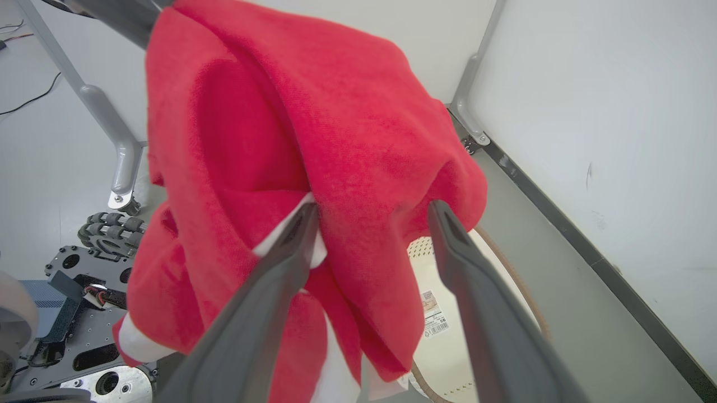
1. What's the camera depth reading for the surface at (483, 121)?
84.1 cm, roughly.
2. What depth would a depth sensor at the camera report for the surface at (123, 204)?
Roughly 56.5 cm from the viewpoint.
3. Checking: how far is the surface at (559, 200) from my camera right now?
About 71.5 cm from the camera.
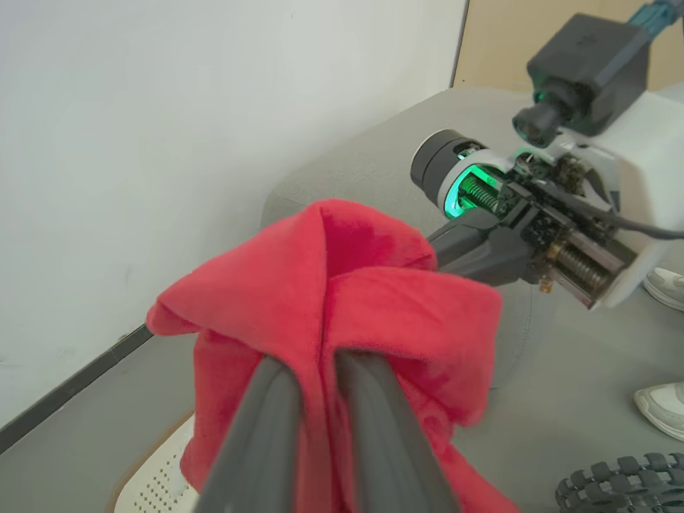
4. What's the camera depth reading for the surface at (162, 97)?
62.4 cm, roughly.
5. What depth would a depth sensor at the camera report for the surface at (175, 62)?
Roughly 61.9 cm from the viewpoint.
6. Checking: how far is the surface at (78, 350) from my camera right now?
About 66.2 cm from the camera.
